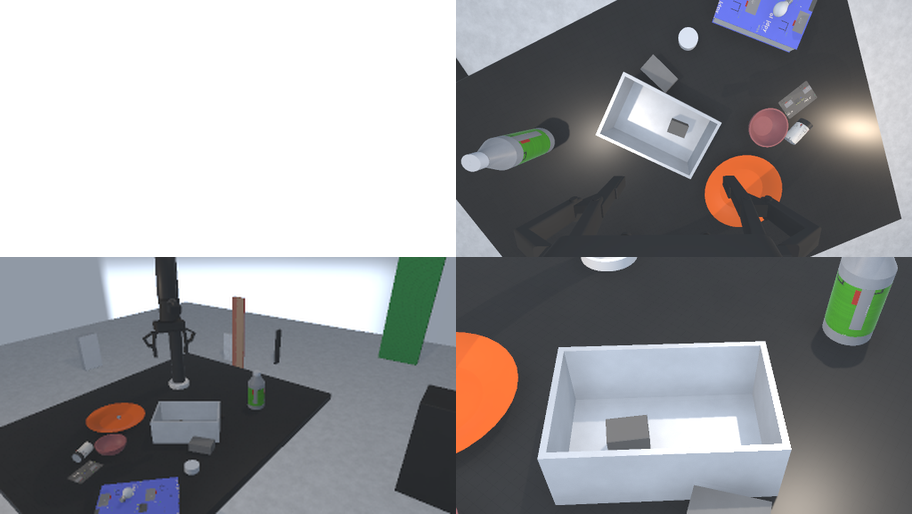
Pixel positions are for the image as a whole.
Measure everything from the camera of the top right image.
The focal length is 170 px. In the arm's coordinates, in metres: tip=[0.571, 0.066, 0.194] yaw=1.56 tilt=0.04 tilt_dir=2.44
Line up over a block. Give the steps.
Block: at (678, 128)
Going straight down, the gripper lands at: (676, 129)
Error right in the picture ≈ 0.003 m
Error up in the picture ≈ 0.004 m
Picture right, in the arm's axes = (cos(yaw), sin(yaw)) = (cos(1.56), sin(1.56)) = (0.011, 1.000)
Picture up, in the arm's axes = (-sin(yaw), cos(yaw)) = (-1.000, 0.011)
Move = error right × picture right + error up × picture up = 0.003 × (0.011, 1.000) + 0.004 × (-1.000, 0.011) = (-0.004, 0.003) m
Target = tip + move = (0.571, 0.066) + (-0.004, 0.003) = (0.567, 0.069) m
Length of the move = √((-0.004)² + 0.003²) = 0.005 m
Lined up already (within 0.02 m)? 0.005 < 0.02, so yes
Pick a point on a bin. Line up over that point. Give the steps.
Bin: at (649, 122)
Going straight down, the gripper lands at: (676, 129)
Error right in the picture ≈ -0.067 m
Error up in the picture ≈ 0.011 m
Picture right, in the arm's axes = (cos(yaw), sin(yaw)) = (cos(1.56), sin(1.56)) = (0.011, 1.000)
Picture up, in the arm's axes = (-sin(yaw), cos(yaw)) = (-1.000, 0.011)
Move = error right × picture right + error up × picture up = -0.067 × (0.011, 1.000) + 0.011 × (-1.000, 0.011) = (-0.012, -0.067) m
Target = tip + move = (0.571, 0.066) + (-0.012, -0.067) = (0.559, -0.001) m
Length of the move = √((-0.012)² + (-0.067)²) = 0.068 m
Lined up already (within 0.02 m)? 0.068 ≥ 0.02, so no
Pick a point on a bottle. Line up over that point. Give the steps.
Bottle: at (509, 150)
Going straight down, the gripper lands at: (676, 129)
Error right in the picture ≈ -0.310 m
Error up in the picture ≈ -0.025 m
Picture right, in the arm's axes = (cos(yaw), sin(yaw)) = (cos(1.56), sin(1.56)) = (0.011, 1.000)
Picture up, in the arm's axes = (-sin(yaw), cos(yaw)) = (-1.000, 0.011)
Move = error right × picture right + error up × picture up = -0.310 × (0.011, 1.000) + (-0.025) × (-1.000, 0.011) = (0.022, -0.310) m
Target = tip + move = (0.571, 0.066) + (0.022, -0.310) = (0.593, -0.244) m
Length of the move = √(0.022² + (-0.310)²) = 0.311 m
Lined up already (within 0.02 m)? 0.311 ≥ 0.02, so no
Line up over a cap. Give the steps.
Cap: at (687, 38)
Going straight down, the gripper lands at: (676, 129)
Error right in the picture ≈ 0.026 m
Error up in the picture ≈ 0.200 m
Picture right, in the arm's axes = (cos(yaw), sin(yaw)) = (cos(1.56), sin(1.56)) = (0.011, 1.000)
Picture up, in the arm's axes = (-sin(yaw), cos(yaw)) = (-1.000, 0.011)
Move = error right × picture right + error up × picture up = 0.026 × (0.011, 1.000) + 0.200 × (-1.000, 0.011) = (-0.200, 0.028) m
Target = tip + move = (0.571, 0.066) + (-0.200, 0.028) = (0.371, 0.094) m
Length of the move = √((-0.200)² + 0.028²) = 0.202 m
Lined up already (within 0.02 m)? 0.202 ≥ 0.02, so no
